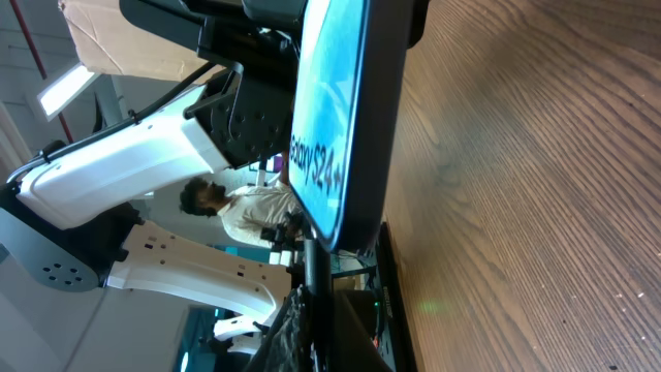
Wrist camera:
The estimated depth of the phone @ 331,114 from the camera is 6 cm.
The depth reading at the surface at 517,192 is 26 cm.
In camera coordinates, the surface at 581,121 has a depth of 21 cm.
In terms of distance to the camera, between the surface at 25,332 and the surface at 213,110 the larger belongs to the surface at 25,332.
